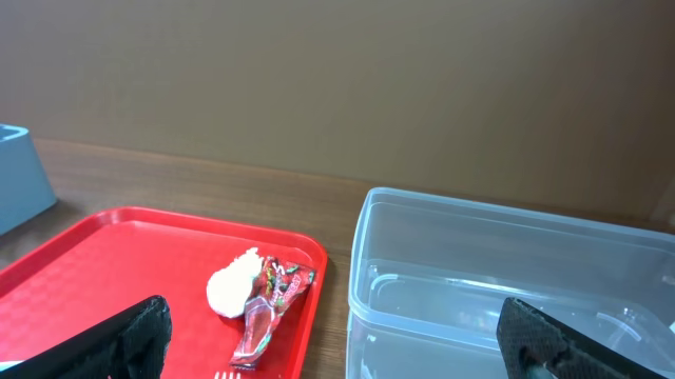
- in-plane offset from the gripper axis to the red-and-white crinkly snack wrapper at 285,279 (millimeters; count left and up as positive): [+52, -162]
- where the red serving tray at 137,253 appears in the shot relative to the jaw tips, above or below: above
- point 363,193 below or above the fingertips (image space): above
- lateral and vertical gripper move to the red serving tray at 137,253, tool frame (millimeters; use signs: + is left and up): [+227, -158]
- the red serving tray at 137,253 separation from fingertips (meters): 0.37
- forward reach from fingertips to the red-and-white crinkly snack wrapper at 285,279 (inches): 8
